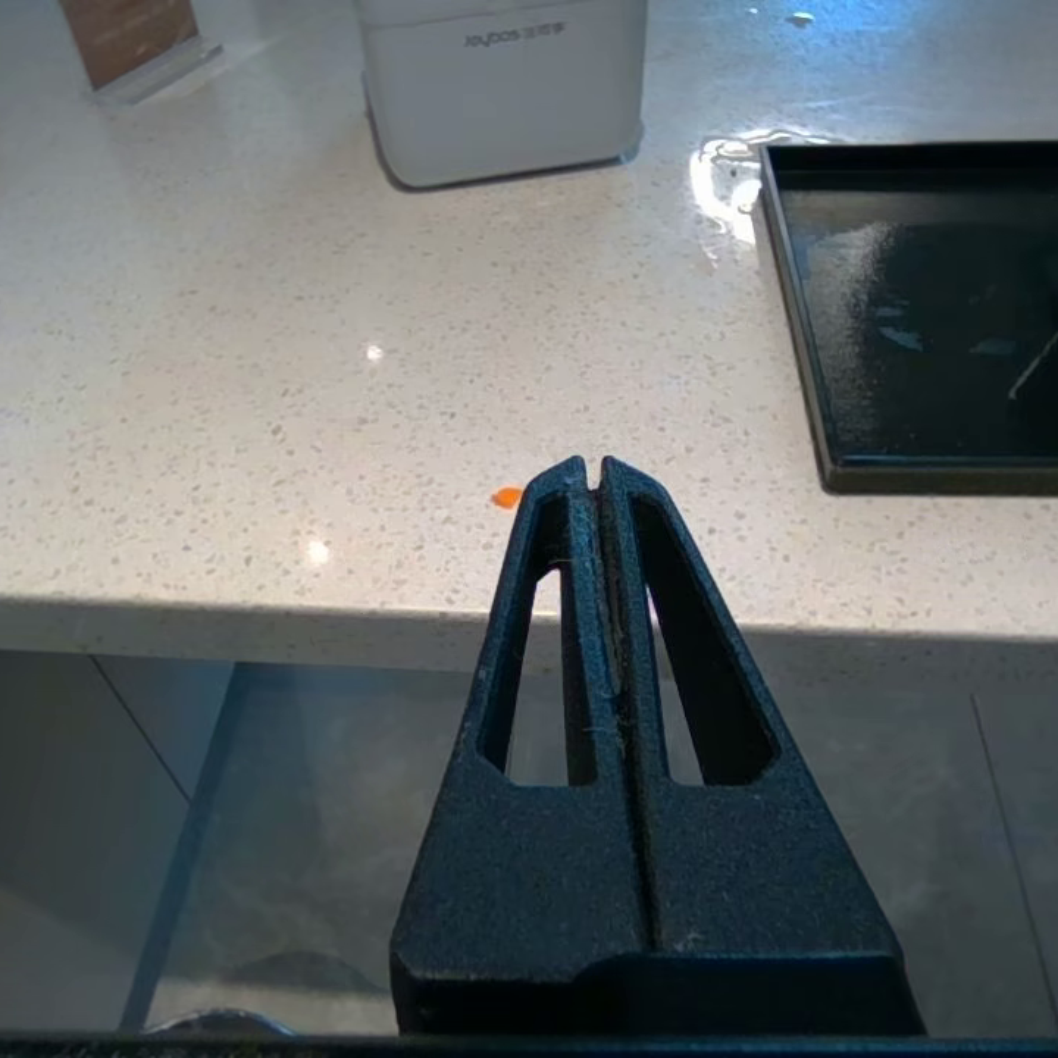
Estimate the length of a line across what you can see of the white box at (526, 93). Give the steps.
Physical size: about 14.3 cm
Edges: (368, 93), (641, 93)
Apparent size = 641 - 368 = 273 px
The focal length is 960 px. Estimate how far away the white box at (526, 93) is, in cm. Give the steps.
Distance = focal length * physical size / apparent size = 960 * 14.3 / 273 = 50.3 cm
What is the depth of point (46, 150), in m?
0.57
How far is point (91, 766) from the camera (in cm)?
81.0
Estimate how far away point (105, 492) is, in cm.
38.0
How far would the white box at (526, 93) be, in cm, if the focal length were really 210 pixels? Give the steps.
Distance = focal length * physical size / apparent size = 210 * 14.3 / 273 = 11.0 cm
